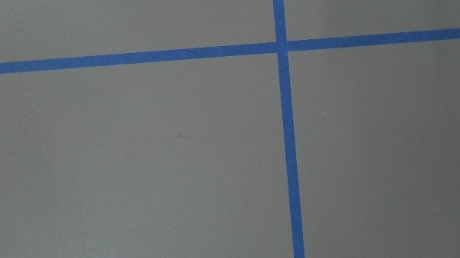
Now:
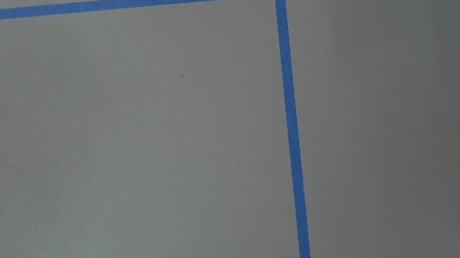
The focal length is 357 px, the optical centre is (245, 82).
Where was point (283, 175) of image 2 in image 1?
[284, 238]
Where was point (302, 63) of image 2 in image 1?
[305, 123]
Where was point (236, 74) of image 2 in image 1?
[237, 133]
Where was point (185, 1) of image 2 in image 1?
[185, 57]
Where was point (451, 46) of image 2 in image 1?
[455, 106]
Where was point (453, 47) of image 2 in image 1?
[457, 108]
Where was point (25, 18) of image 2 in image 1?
[16, 74]
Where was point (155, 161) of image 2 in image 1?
[151, 224]
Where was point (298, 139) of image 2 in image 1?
[299, 201]
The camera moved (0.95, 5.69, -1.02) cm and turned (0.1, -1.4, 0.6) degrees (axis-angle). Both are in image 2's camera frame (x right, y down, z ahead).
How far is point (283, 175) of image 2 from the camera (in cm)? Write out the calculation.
Same point in image 1: (284, 238)
Lens distortion: small
With the camera's turn undone = (284, 238) rotated by (-0.1, 1.4, -0.6) degrees = (295, 239)
Shift in y = 239 - 175 = 64 px
Pixels from centre = 239 - 82 = 157 px
Depth = (focal length · move down - pixels from centre · move ahead) / shift = (357 · 5.69 - 157 · (-1.02)) / 64 = (2031.33 - (-160.14)) / 64 = 2191.47 / 64 = 34.2 cm
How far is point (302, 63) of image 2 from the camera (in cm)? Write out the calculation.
Same point in image 1: (305, 123)
Lens distortion: small
With the camera's turn undone = (305, 123) rotated by (-0.1, 1.4, -0.6) degrees = (314, 123)
Shift in y = 123 - 63 = 60 px
Pixels from centre = 123 - 82 = 41 px
Depth = (focal length · move down - pixels from centre · move ahead) / shift = (357 · 5.69 - 41 · (-1.02)) / 60 = (2031.33 - (-41.82)) / 60 = 2073.15 / 60 = 34.6 cm
